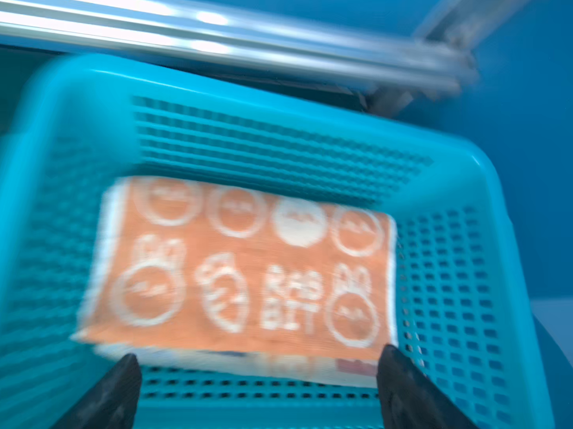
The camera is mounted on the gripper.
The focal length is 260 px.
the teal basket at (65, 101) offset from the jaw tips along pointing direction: 116 mm.
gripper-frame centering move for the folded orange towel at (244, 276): Left 1 mm, then down 56 mm.
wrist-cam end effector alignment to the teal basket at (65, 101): Left 111 mm, then up 75 mm.
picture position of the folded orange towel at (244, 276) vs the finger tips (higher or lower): Higher.
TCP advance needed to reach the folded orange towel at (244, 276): 120 mm.
